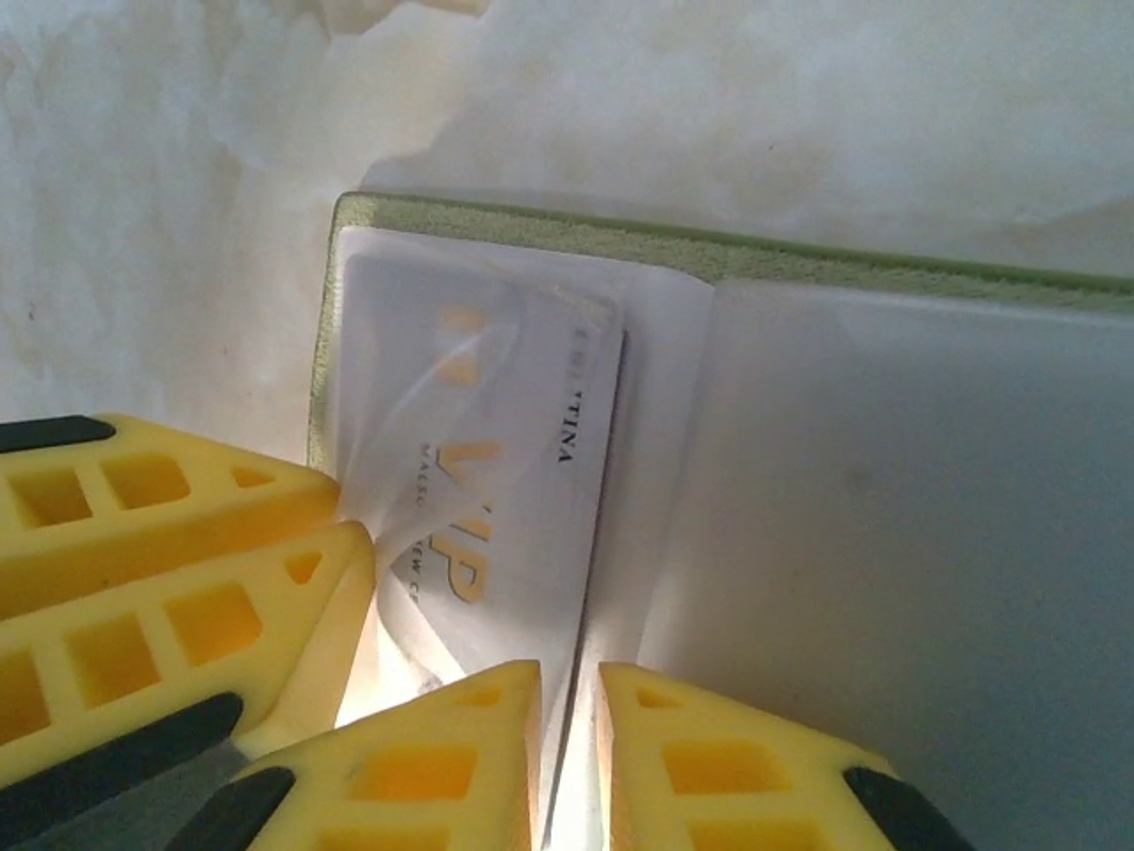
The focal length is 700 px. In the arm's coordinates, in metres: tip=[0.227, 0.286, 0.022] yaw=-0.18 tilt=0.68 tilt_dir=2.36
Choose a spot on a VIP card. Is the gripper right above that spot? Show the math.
VIP card: pixel (514, 444)
Going straight down, the gripper lands at: (595, 680)
Offset right in the picture ≈ -0.011 m
Offset up in the picture ≈ 0.034 m
Picture right, in the arm's axes = (cos(yaw), sin(yaw)) = (cos(-0.18), sin(-0.18)) = (0.984, -0.179)
Picture up, in the arm's axes = (-sin(yaw), cos(yaw)) = (0.179, 0.984)
Move = offset right × picture right + offset up × picture up = -0.011 × (0.984, -0.179) + 0.034 × (0.179, 0.984) = (-0.005, 0.035) m
Goal = tip + move = (0.227, 0.286) + (-0.005, 0.035) = (0.222, 0.321) m
Distance to move = √((-0.005)² + 0.035²) = 0.035 m
Lined up (within 0.02 m)? 0.035 ≥ 0.02, so no
